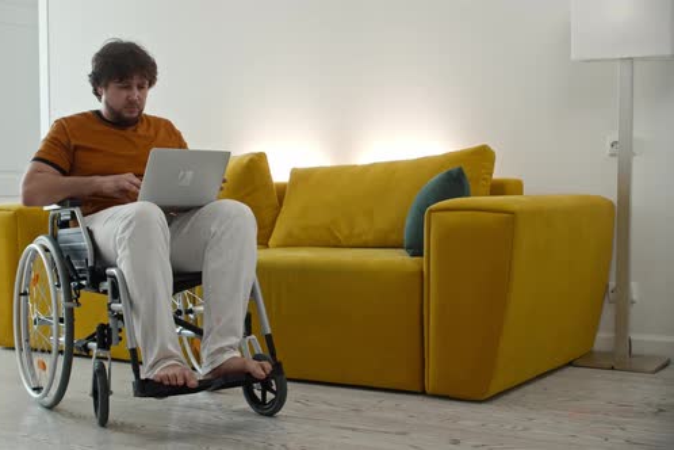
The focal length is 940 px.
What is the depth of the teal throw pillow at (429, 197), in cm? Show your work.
Endpoints: (464, 170), (403, 247)
Physical size ≈ 30.9 cm
Apparent size = √((464 - 403)² + (247 - 170)²) = 98 px
Distance = focal length × physical size / apparent size = 940 × 30.9 / 98 = 296.4 cm
